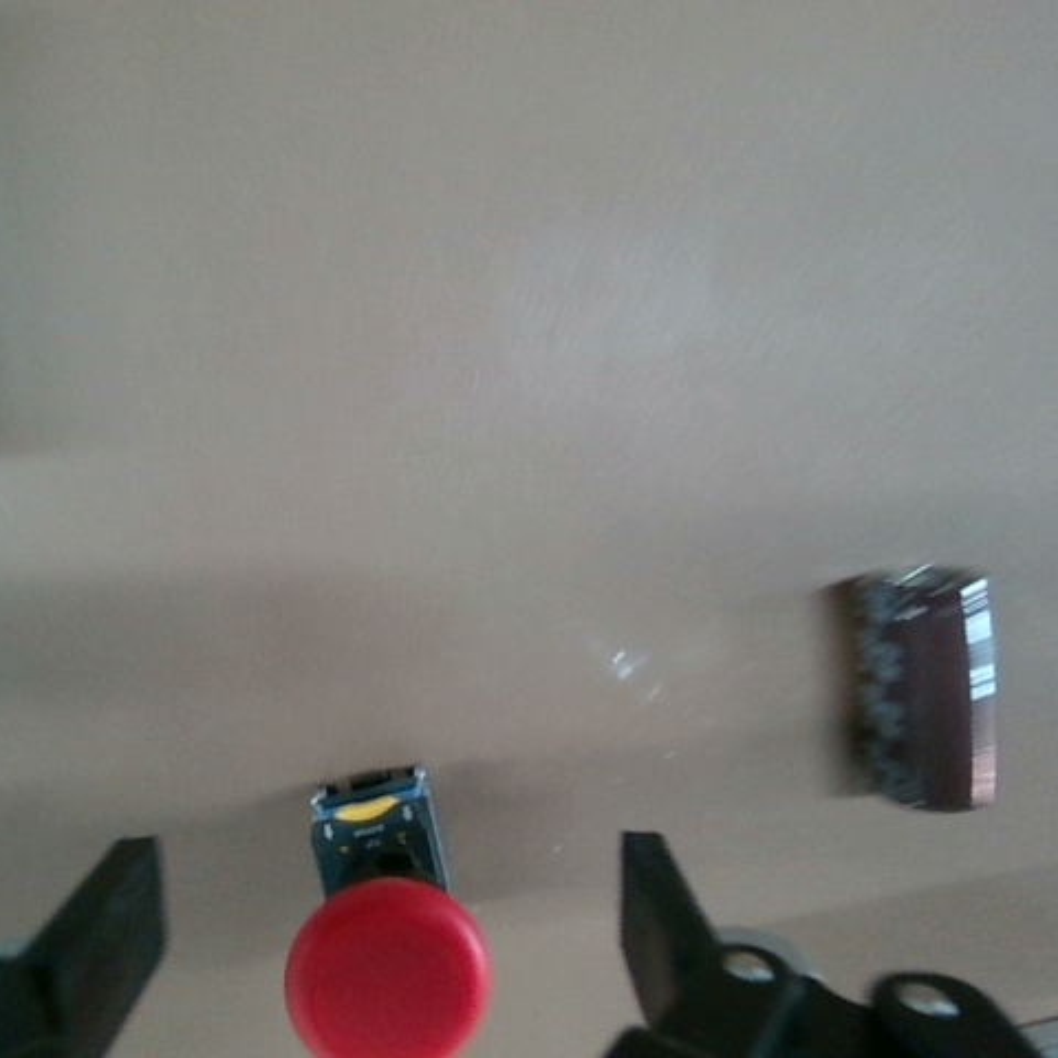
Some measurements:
Question: i need the depth for the red button @ column 384, row 968
In millimetres, please. A rough figure will do. Answer in JSON.
Answer: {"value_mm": 155}

Question: i need the depth for the cylinder @ column 922, row 686
In millimetres, please. A rough figure will do. Answer in JSON.
Answer: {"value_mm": 223}

Question: What length does the cylinder @ column 922, row 686 have (millimetres)? A rough figure will do. Answer in JSON.
Answer: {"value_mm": 65}

